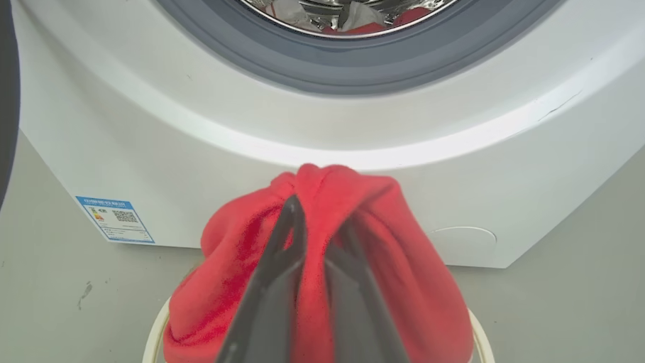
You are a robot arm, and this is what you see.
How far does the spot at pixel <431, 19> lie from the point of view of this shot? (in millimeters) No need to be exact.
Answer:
Approximately 323 mm.
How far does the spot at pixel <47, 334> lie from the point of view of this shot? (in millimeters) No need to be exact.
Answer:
Approximately 457 mm.
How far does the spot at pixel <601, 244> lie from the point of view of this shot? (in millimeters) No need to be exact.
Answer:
Approximately 615 mm.
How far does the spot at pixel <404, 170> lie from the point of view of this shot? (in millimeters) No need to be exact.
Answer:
Approximately 357 mm.
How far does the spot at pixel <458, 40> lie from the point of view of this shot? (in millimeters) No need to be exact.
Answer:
Approximately 274 mm.
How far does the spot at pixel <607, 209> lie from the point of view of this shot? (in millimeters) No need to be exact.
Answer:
Approximately 666 mm.
